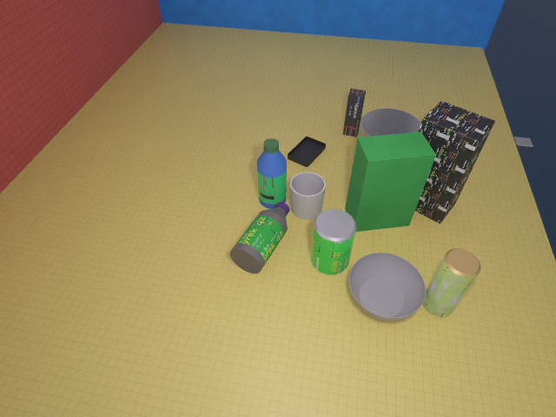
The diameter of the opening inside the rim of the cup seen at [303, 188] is 2.6 inches.
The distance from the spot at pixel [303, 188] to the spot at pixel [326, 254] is 8.2 inches.
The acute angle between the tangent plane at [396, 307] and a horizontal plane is 1 deg.
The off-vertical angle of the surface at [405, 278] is 34 deg.
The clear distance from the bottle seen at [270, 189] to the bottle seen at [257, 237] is 0.8 inches.
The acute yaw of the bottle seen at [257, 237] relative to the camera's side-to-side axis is 62 deg.
